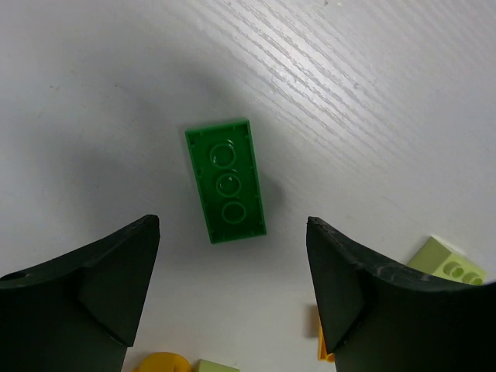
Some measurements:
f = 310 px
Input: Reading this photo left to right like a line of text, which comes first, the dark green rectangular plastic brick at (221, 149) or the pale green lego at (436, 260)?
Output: the dark green rectangular plastic brick
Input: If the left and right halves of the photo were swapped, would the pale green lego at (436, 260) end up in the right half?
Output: no
